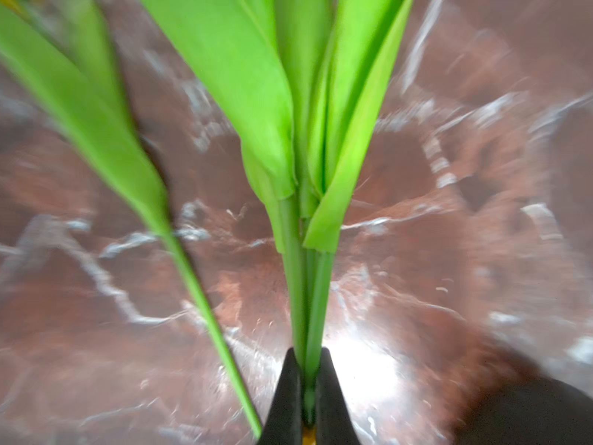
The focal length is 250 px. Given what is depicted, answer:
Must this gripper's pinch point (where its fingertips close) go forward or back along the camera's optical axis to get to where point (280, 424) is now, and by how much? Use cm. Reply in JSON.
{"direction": "back", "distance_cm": 3.2}

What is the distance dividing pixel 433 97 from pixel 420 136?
2.2cm

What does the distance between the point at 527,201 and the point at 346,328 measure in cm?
13.4

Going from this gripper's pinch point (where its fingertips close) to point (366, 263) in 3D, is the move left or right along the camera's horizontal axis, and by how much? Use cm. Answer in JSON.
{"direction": "right", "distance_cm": 3.7}

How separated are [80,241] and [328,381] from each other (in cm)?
14.3

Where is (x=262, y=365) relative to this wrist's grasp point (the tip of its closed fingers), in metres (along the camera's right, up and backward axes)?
(-0.024, -0.028, -0.054)

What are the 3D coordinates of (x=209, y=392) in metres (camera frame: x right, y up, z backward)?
(-0.050, -0.092, -0.148)

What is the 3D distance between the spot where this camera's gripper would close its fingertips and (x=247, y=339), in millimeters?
63

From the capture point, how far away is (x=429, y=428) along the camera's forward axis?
0.156 meters

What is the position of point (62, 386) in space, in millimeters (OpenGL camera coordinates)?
(-128, -84, -145)

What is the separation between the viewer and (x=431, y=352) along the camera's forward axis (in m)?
0.152

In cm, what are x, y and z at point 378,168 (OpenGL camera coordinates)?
(4.8, 2.9, -14.1)

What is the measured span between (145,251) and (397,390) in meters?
0.168

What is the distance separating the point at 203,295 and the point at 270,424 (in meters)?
0.093

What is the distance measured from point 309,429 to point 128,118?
0.151 m

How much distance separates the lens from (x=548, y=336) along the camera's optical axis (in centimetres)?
15.4

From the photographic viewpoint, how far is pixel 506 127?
0.142 m

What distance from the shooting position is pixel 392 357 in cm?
15.1

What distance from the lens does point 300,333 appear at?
83mm

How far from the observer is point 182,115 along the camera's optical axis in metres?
0.134

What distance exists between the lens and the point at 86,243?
13.9 centimetres

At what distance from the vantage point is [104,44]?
12.7 cm
